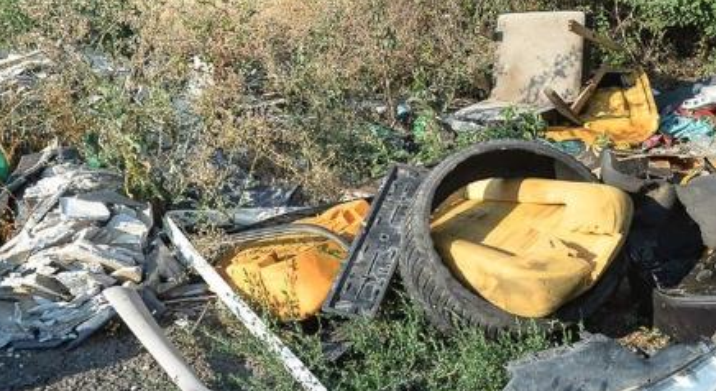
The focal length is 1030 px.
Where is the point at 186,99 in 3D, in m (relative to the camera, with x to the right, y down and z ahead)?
(-0.97, -0.55, 5.91)

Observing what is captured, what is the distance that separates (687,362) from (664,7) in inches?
210

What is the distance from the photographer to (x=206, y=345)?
437 centimetres

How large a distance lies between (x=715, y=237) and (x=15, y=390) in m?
2.84

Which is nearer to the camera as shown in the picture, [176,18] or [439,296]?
[439,296]

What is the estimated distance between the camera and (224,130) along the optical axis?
5.66m

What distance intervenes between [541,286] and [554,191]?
698 mm

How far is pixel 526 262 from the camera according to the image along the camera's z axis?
12.9 feet

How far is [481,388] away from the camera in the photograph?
3703mm

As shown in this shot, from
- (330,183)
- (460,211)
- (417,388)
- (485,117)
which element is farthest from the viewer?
(485,117)

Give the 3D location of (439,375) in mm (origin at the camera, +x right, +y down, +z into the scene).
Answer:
(303, 666, 3813)

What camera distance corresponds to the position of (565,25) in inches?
292

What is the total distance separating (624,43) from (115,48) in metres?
4.22

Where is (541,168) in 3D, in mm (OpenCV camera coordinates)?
(842, -125, 4671)

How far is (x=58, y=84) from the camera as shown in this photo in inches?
233

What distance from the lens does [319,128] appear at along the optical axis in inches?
240

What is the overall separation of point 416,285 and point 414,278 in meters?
0.03

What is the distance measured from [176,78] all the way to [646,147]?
2949 millimetres

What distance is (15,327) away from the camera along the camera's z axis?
4.47m

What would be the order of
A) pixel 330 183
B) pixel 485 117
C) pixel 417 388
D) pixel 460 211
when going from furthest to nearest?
1. pixel 485 117
2. pixel 330 183
3. pixel 460 211
4. pixel 417 388

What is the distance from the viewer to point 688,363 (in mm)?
3404

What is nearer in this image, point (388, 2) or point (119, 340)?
point (119, 340)
